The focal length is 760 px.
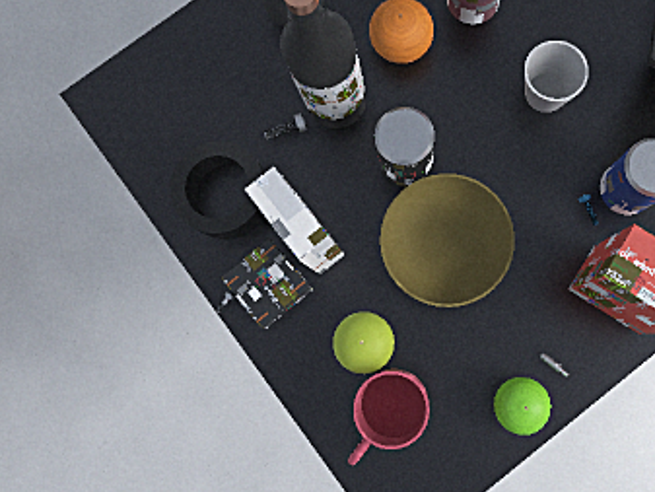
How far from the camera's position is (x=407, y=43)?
0.892m

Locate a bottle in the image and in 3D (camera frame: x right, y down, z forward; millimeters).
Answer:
[321,57], at (-5, -188, 747)

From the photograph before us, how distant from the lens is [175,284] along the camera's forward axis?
1.870 m

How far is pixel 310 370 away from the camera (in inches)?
36.22

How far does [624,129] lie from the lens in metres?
0.909

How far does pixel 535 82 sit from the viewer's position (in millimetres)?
926

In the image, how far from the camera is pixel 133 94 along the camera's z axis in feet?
3.254

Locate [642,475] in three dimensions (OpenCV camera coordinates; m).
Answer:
(0.717, 0.523, 1.681)

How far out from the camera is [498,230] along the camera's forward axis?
2.918 ft

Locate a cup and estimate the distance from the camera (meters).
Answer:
(554, 74), 0.922 meters

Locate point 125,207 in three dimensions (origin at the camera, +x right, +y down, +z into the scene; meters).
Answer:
(-0.490, -0.098, 1.910)

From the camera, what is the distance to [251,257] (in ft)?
3.012
